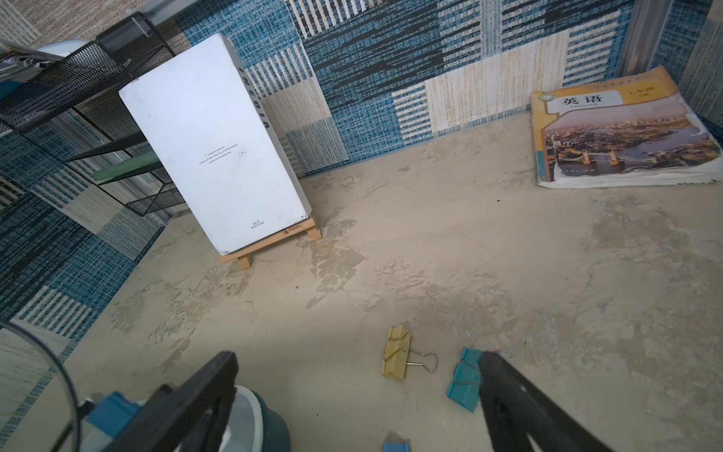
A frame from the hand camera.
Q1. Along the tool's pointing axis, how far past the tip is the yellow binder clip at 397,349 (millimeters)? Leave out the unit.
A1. 140

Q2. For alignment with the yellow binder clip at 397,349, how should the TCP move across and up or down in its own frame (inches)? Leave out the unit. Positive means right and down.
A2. (1.8, 6.5)

